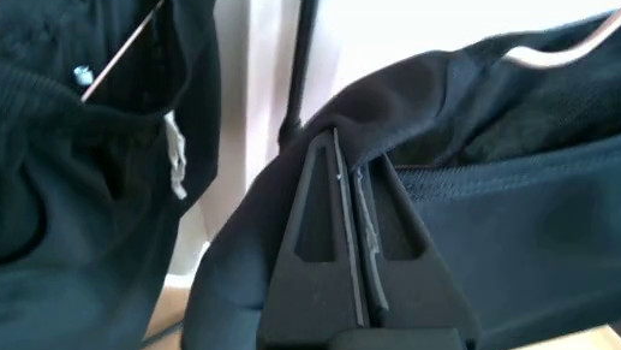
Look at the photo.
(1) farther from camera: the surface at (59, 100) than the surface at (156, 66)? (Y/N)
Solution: N
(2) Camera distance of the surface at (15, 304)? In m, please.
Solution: 0.278 m
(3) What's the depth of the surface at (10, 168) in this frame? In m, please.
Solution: 0.229 m
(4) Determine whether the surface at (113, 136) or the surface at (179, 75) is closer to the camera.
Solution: the surface at (113, 136)
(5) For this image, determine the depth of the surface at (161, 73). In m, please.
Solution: 0.380 m
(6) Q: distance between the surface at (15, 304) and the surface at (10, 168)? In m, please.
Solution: 0.111 m
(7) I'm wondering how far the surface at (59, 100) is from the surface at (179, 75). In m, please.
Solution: 0.150 m
